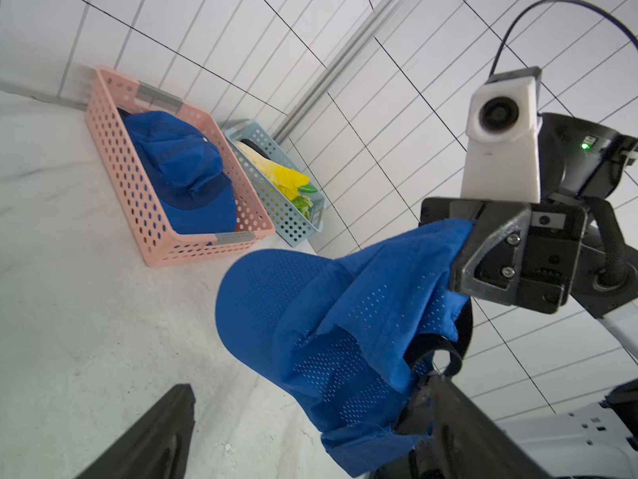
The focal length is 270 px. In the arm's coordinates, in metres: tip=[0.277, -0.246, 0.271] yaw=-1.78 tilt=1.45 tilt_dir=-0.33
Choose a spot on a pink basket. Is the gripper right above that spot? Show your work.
Pink basket: pixel (167, 248)
Going straight down, the gripper lands: below the picture
Error right in the picture: about -0.039 m
Error up in the picture: about 0.223 m
Picture right, in the arm's axes = (cos(yaw), sin(yaw)) = (cos(-1.78), sin(-1.78)) = (-0.208, -0.978)
Picture up, in the arm's axes = (-sin(yaw), cos(yaw)) = (0.978, -0.208)
Move = error right * picture right + error up * picture up = -0.039 * (-0.208, -0.978) + 0.223 * (0.978, -0.208) = (0.226, -0.008) m
New position = tip + move = (0.277, -0.246) + (0.226, -0.008) = (0.503, -0.254) m
Length of the move = sqrt(0.226^2 + (-0.008)^2) = 0.226 m
Lined up (within 0.02 m)? 0.226 >= 0.02, so no
